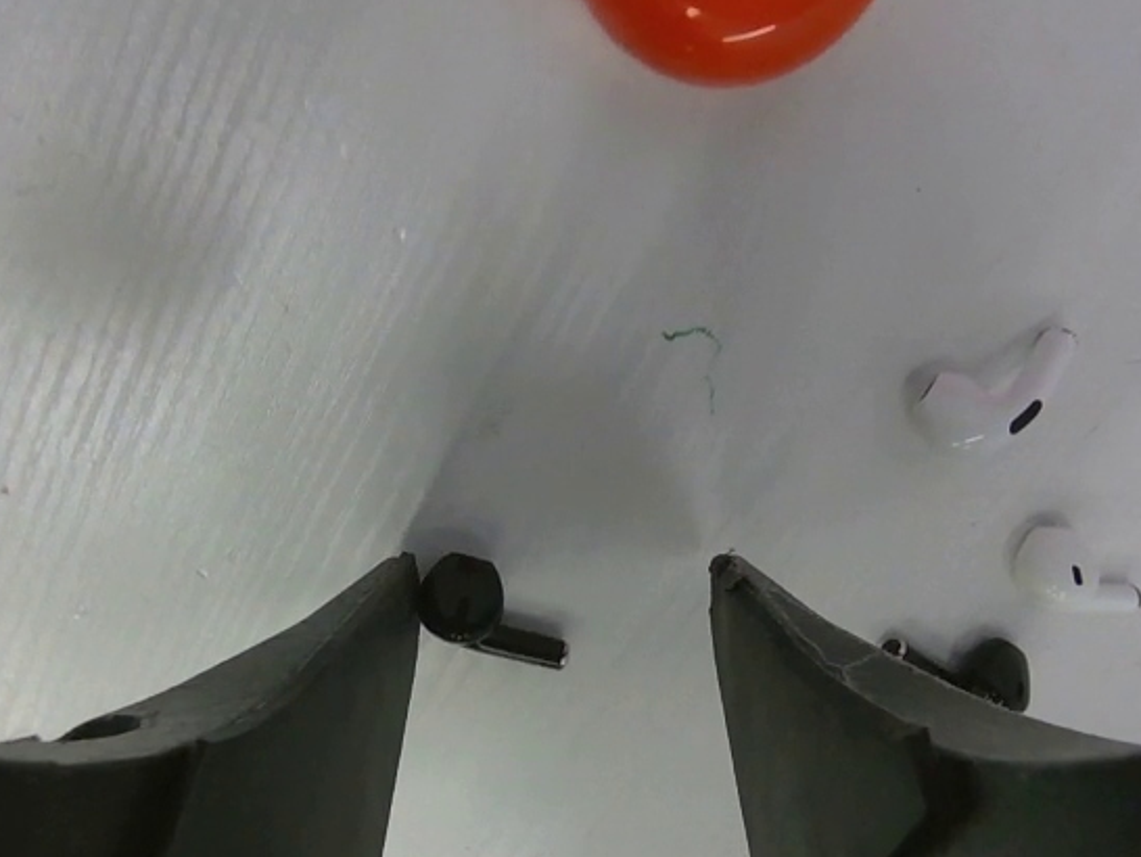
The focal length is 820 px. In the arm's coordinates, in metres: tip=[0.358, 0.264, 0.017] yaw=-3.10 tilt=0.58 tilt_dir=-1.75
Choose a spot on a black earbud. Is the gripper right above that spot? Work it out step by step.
Black earbud: at (481, 609)
Where the gripper would land: (560, 559)
Gap right in the image ≈ -0.015 m
Gap up in the image ≈ -0.005 m
Image right, in the arm's axes = (cos(yaw), sin(yaw)) = (cos(-3.10), sin(-3.10)) = (-0.999, -0.042)
Image up, in the arm's axes = (-sin(yaw), cos(yaw)) = (0.042, -0.999)
Move = gap right · image right + gap up · image up = -0.015 · (-0.999, -0.042) + (-0.005) · (0.042, -0.999) = (0.015, 0.006) m
Goal = tip + move = (0.358, 0.264) + (0.015, 0.006) = (0.373, 0.270) m
Distance to move = √(0.015² + 0.006²) = 0.016 m
Lined up (within 0.02 m)? 0.016 < 0.02, so yes
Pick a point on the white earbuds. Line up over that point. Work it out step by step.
White earbuds: at (991, 400)
Where the gripper would land: (560, 559)
Gap right in the image ≈ 0.076 m
Gap up in the image ≈ 0.031 m
Image right, in the arm's axes = (cos(yaw), sin(yaw)) = (cos(-3.10), sin(-3.10)) = (-0.999, -0.042)
Image up, in the arm's axes = (-sin(yaw), cos(yaw)) = (0.042, -0.999)
Move = gap right · image right + gap up · image up = 0.076 · (-0.999, -0.042) + 0.031 · (0.042, -0.999) = (-0.075, -0.034) m
Goal = tip + move = (0.358, 0.264) + (-0.075, -0.034) = (0.283, 0.230) m
Distance to move = √((-0.075)² + (-0.034)²) = 0.082 m
Lined up already (within 0.02 m)? 0.082 ≥ 0.02, so no
